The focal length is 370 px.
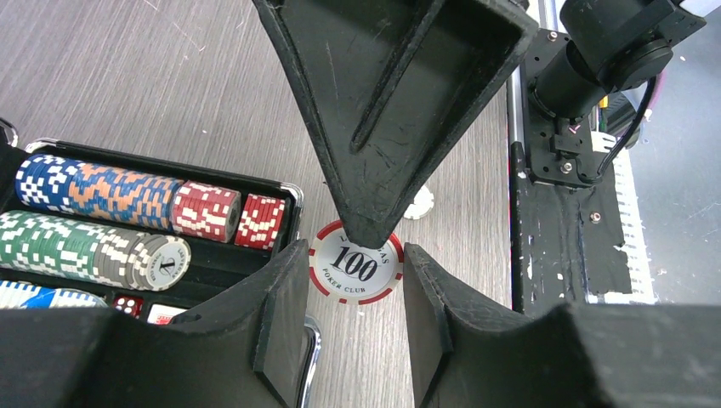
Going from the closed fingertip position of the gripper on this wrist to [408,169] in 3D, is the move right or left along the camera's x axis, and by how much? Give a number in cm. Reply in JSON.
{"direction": "right", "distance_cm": 1.8}

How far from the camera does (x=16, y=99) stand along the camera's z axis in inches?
12.47

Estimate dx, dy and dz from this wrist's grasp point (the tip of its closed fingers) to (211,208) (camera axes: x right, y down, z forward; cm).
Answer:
(-10.2, -1.6, 10.9)

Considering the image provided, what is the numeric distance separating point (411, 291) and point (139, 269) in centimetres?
21.0

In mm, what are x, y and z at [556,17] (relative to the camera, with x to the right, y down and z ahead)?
(242, -232, 450)

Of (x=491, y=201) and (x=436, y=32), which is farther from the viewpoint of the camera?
(x=491, y=201)

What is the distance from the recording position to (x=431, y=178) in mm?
347

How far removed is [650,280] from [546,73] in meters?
0.221

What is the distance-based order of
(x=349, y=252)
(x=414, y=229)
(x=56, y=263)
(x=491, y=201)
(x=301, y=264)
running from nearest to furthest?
(x=301, y=264)
(x=349, y=252)
(x=56, y=263)
(x=414, y=229)
(x=491, y=201)

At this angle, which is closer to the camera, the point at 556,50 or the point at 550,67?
the point at 550,67

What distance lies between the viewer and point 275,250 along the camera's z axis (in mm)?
259

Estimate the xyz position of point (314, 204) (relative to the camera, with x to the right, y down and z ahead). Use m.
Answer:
(-0.040, 0.000, 0.322)

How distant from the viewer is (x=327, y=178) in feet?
0.368

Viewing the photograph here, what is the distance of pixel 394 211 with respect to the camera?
11.7cm

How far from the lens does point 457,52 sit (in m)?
0.097

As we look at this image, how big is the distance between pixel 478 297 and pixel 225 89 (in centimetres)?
33.3

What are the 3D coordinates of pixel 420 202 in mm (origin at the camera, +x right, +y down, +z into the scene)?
(54, -2, 333)

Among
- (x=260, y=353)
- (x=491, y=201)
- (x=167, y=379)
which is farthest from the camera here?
(x=491, y=201)

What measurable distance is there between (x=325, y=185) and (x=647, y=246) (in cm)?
31.5

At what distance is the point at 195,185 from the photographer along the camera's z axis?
267 millimetres

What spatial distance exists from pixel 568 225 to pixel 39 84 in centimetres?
50.1

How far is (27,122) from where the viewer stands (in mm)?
311

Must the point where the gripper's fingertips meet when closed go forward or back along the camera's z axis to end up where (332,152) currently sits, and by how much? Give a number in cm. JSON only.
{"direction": "back", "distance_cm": 4.1}

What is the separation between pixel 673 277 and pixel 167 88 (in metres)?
0.508

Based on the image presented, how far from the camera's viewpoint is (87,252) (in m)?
0.237

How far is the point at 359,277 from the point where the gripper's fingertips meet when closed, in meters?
0.012

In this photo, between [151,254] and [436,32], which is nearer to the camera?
[436,32]
